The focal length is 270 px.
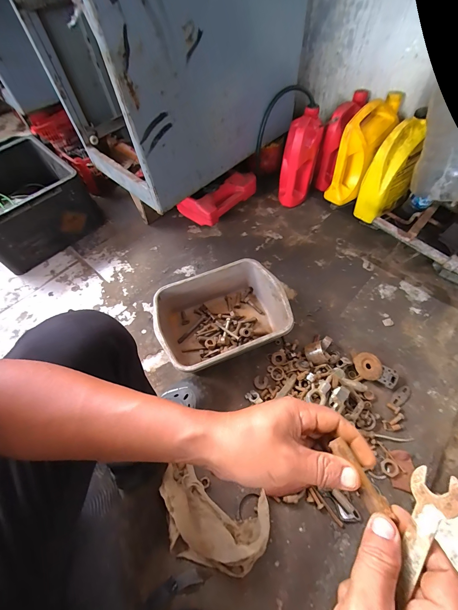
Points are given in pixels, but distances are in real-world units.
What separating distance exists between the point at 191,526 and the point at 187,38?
0.932 m

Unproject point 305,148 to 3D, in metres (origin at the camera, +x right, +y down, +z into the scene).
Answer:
(0.231, -0.474, 0.824)

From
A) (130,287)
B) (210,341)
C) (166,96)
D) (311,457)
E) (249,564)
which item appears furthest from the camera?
(130,287)

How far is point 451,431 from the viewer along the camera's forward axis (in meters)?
0.629

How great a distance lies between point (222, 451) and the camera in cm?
21.6

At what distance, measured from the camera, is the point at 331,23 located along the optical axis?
0.746 meters

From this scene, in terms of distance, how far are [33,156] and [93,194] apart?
0.234 metres

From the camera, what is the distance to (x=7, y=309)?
835 millimetres

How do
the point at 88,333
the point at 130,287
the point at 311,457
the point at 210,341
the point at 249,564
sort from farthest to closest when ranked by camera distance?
the point at 130,287 → the point at 210,341 → the point at 249,564 → the point at 88,333 → the point at 311,457

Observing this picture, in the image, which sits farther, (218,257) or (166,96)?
(218,257)

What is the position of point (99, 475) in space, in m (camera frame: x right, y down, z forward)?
(-0.239, 0.315, 0.503)

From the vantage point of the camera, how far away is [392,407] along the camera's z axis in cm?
66.1

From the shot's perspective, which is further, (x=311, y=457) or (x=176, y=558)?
(x=176, y=558)

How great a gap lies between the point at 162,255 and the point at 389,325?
0.756 meters

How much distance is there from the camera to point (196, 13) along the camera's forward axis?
497 mm

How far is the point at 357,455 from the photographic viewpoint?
8.95 inches

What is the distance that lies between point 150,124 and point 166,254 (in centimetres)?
42.8

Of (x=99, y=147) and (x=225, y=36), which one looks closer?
(x=225, y=36)

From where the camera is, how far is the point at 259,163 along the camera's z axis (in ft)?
3.319

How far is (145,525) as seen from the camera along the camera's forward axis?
56.0cm

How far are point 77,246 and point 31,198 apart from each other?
0.200 metres

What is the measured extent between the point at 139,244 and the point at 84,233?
0.663 ft

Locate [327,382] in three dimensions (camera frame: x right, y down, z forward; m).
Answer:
(0.248, 0.195, 0.684)
